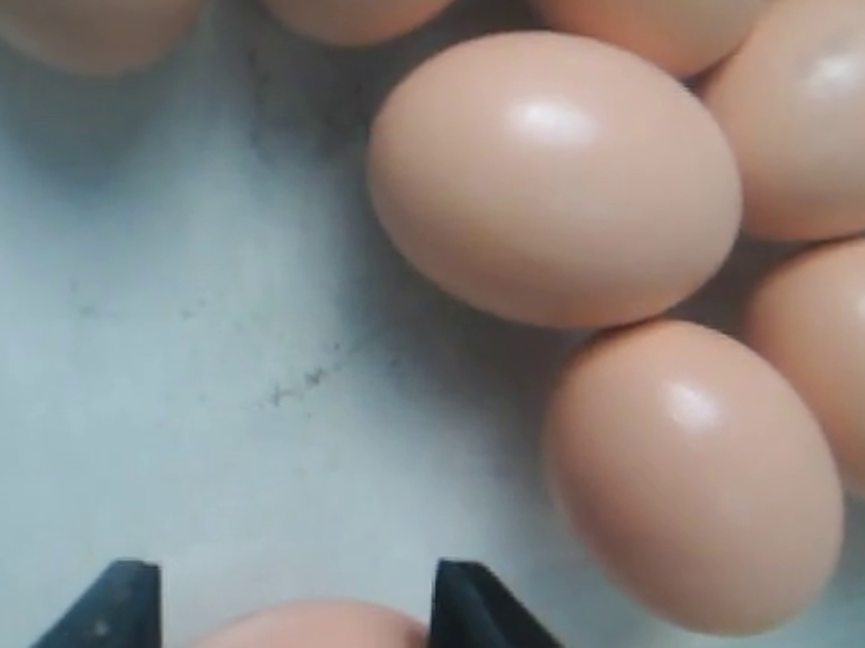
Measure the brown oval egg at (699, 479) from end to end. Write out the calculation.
Real size ≈ 5.1 cm
Edge pixels: (588, 346), (805, 606)
Size in pixels = √((805 − 588)² + (606 − 346)²) = 339 px
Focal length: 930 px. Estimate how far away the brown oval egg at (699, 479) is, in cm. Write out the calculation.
Distance from the camera = focal length × real size / size in pixels = 930 × 5.1 / 339 = 14.0 cm
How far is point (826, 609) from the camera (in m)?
0.21
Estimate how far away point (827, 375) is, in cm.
15.1
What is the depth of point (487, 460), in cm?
17.5
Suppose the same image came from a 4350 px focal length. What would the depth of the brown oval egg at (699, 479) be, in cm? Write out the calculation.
Distance from the camera = focal length × real size / size in pixels = 4350 × 5.1 / 339 = 65.4 cm
